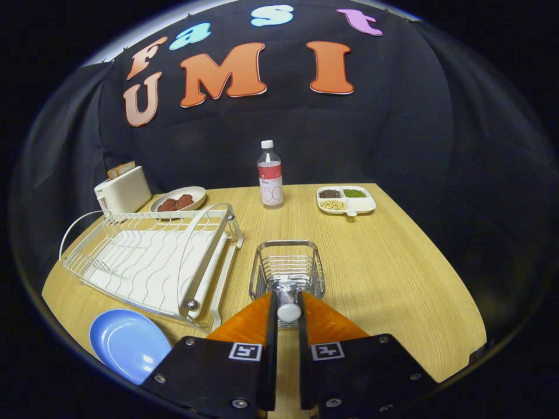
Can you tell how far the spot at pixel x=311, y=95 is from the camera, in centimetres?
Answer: 51.5 cm.
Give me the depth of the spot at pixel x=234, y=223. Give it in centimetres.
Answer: 35.5 cm.
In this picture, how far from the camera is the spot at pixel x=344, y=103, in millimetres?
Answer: 516 mm.
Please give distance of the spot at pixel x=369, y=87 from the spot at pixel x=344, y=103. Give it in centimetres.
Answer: 12.9 cm.
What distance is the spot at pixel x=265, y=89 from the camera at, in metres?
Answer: 0.514 m.
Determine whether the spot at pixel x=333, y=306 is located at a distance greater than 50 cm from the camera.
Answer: No.
